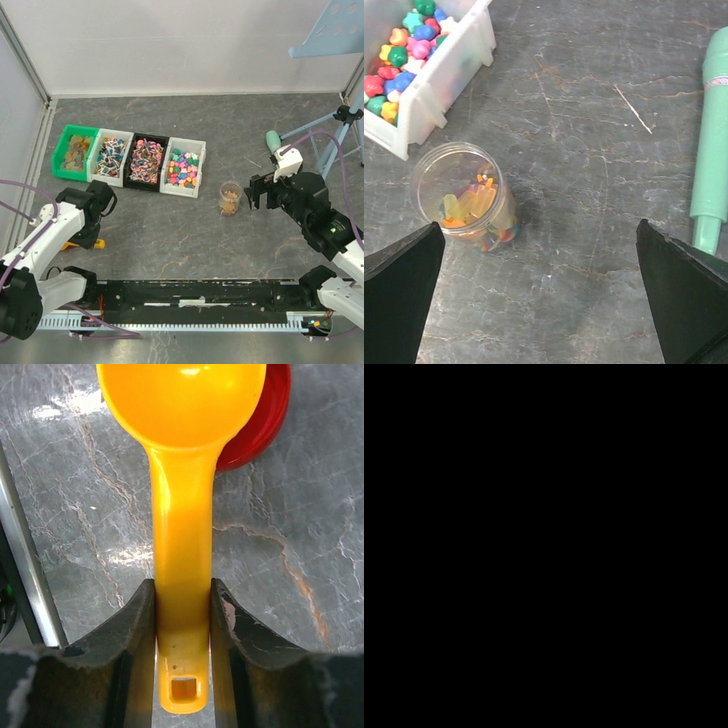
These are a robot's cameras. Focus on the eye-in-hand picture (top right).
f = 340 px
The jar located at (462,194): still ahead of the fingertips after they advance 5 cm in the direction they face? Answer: Yes.
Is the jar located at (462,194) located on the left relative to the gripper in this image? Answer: Yes.
